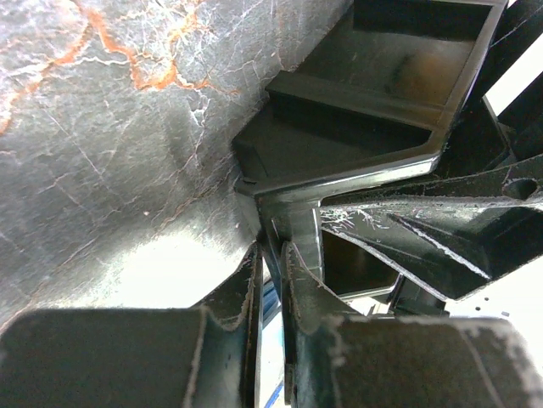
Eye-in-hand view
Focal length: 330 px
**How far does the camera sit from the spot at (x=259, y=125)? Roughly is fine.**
15 cm, roughly.

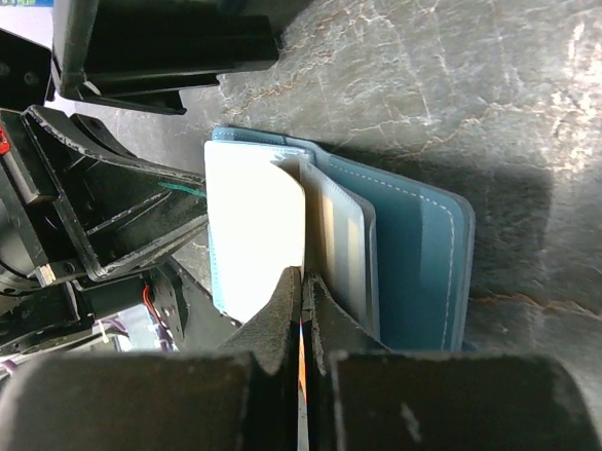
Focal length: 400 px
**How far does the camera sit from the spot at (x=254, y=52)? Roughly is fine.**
15 cm, roughly.

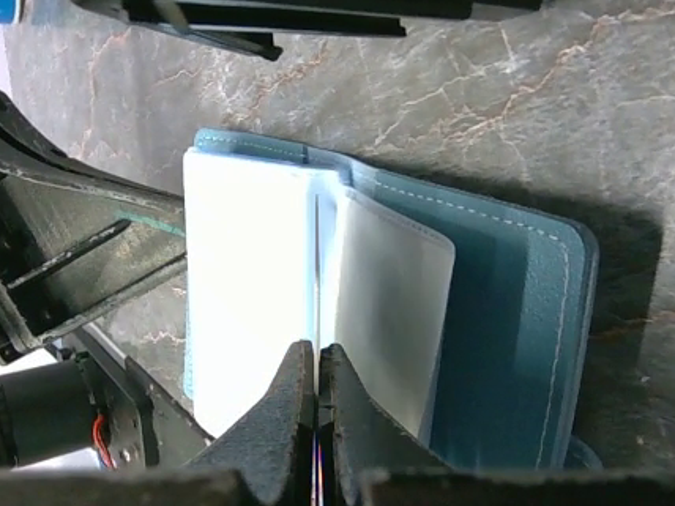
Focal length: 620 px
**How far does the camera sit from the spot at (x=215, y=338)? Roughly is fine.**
20 cm, roughly.

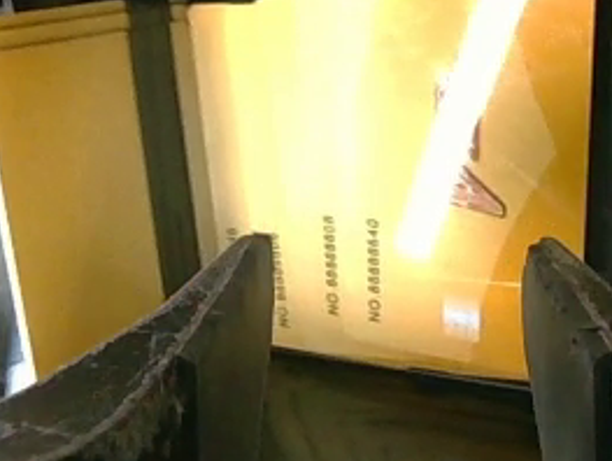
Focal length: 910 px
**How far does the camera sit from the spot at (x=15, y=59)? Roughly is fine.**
17 cm, roughly.

